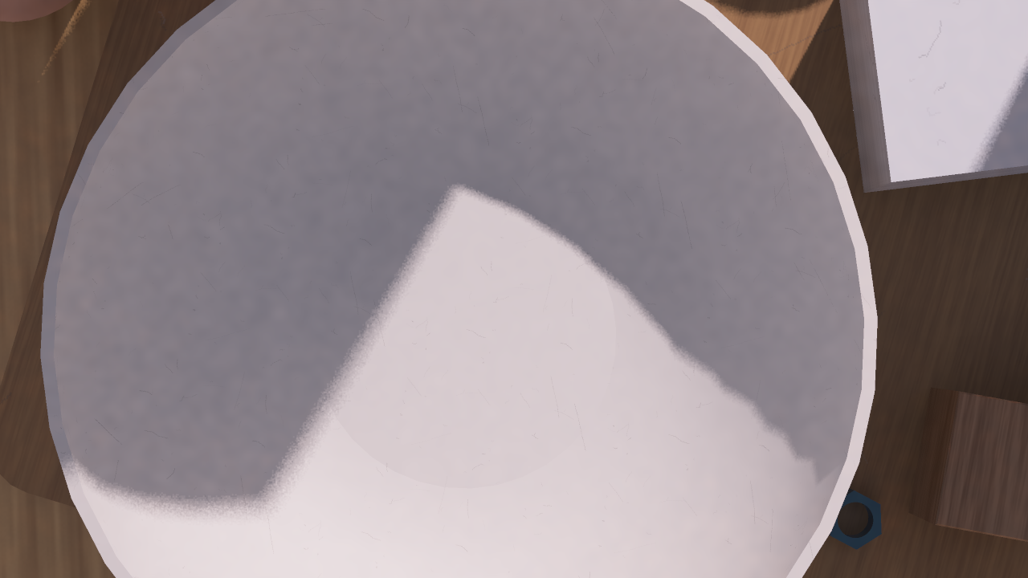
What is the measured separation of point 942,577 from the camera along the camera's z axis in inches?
19.81

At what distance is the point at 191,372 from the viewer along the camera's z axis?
0.489m

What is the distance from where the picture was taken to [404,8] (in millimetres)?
478

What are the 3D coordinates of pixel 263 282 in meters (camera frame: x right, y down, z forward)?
(-0.063, -0.002, 0.499)

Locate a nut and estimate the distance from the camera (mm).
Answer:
(870, 527), 498 mm

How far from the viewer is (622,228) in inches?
19.67

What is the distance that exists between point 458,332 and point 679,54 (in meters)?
0.090

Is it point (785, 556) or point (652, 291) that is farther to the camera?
point (652, 291)

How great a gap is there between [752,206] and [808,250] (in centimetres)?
1.9

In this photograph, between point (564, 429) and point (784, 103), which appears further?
point (564, 429)

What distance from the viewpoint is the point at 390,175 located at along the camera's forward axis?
1.641ft

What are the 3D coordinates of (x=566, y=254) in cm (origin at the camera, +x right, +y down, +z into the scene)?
(1.3, -0.9, 50.1)

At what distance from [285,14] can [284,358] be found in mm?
88

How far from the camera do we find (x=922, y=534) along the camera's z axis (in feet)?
1.652

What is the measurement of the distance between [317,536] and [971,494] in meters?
0.159

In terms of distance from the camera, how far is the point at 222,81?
1.555 ft

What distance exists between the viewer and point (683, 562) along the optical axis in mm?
481
